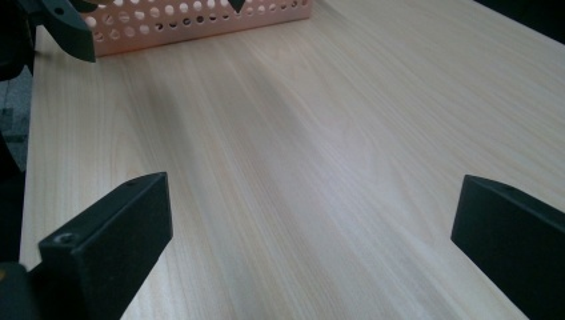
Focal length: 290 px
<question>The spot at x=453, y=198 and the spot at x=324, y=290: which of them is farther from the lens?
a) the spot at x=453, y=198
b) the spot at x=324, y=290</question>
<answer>a</answer>
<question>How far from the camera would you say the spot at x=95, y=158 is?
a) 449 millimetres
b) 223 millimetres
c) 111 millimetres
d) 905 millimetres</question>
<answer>b</answer>
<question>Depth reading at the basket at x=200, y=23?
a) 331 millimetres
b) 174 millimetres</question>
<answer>a</answer>
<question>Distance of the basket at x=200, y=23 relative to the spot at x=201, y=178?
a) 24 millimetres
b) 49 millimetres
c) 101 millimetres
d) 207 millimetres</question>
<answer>d</answer>
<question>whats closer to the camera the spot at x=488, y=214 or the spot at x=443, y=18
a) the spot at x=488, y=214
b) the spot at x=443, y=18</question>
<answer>a</answer>
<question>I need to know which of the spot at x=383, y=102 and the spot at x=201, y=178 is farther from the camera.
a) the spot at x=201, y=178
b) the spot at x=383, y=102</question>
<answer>b</answer>
